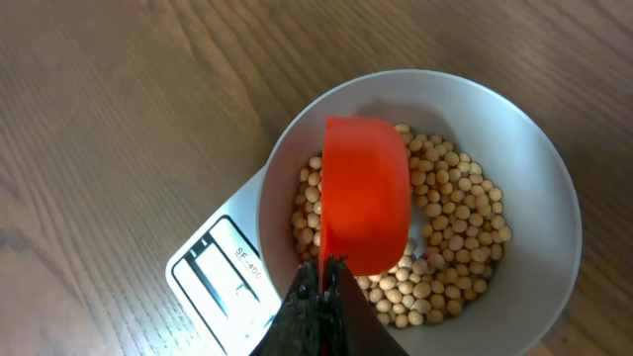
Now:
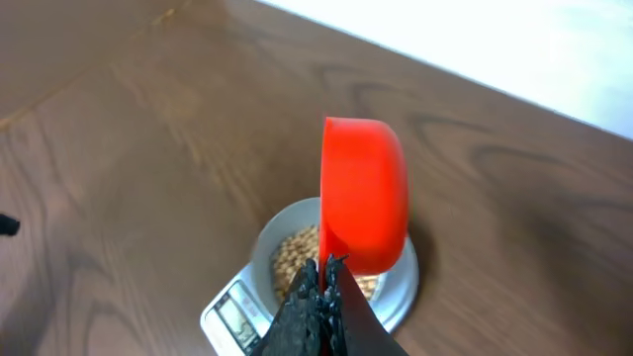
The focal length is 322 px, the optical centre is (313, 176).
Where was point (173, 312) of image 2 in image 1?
[122, 253]
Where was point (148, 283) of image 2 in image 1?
[77, 203]
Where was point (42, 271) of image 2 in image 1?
out of view
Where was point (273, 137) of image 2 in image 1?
out of view
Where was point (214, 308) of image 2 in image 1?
[186, 257]
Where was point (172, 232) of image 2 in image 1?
[107, 122]
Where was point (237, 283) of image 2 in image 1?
[224, 220]
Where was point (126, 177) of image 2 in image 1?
[17, 20]
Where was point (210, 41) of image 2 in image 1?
out of view
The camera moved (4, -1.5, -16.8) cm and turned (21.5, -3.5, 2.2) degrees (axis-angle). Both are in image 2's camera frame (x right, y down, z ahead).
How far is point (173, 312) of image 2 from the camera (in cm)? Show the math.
Match in image 1: (122, 253)
Lens distortion: small
With the camera's turn undone = (122, 253) rotated by (-21.5, 3.5, -2.2) degrees = (121, 404)
Parallax in y = 404 − 312 = 92 px
Pixels from centre = 404 − 176 = 228 px
Depth = (focal length × move down − pixels from centre × move ahead) / parallax = (322 × (-1.5) − 228 × (-16.8)) / 92 = (-483 − (-3830.4)) / 92 = 3347.4 / 92 = 36.4 cm
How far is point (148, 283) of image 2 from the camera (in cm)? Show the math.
Match in image 1: (77, 203)
Lens distortion: small
With the camera's turn undone = (77, 203) rotated by (-21.5, 3.5, -2.2) degrees = (85, 341)
Parallax in x = 85 − 148 = -63 px
Pixels from centre = 85 − 313 = -228 px
Depth = (focal length × move right − pixels from centre × move ahead) / parallax = (322 × 4 − (-228) × (-16.8)) / (-63) = (1288 − 3830.4) / (-63) = -2542.4 / (-63) = 40.4 cm
